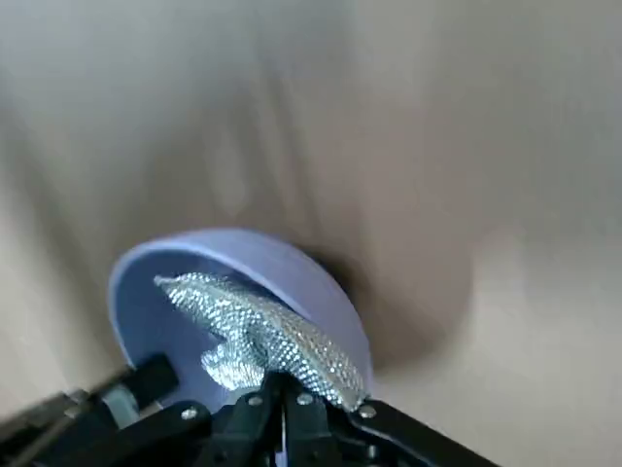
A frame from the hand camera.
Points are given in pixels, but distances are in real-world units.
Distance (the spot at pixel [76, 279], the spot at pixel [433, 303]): 0.300 m
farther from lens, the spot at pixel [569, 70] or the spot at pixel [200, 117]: The spot at pixel [200, 117]
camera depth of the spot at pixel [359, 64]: 0.143 m
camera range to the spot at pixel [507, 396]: 0.167 m
